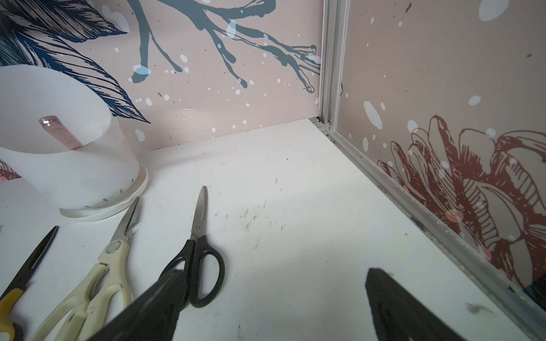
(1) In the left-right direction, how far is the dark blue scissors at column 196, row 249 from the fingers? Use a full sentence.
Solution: To be in line with the dark blue scissors at column 196, row 249, the fingertips should slide 8.6 cm to the left.
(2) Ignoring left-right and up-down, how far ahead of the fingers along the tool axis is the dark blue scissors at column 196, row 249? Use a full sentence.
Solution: The approach depth from the fingertips to the dark blue scissors at column 196, row 249 is about 9.2 cm.
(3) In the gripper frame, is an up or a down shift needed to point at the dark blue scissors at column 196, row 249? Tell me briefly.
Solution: Move down.
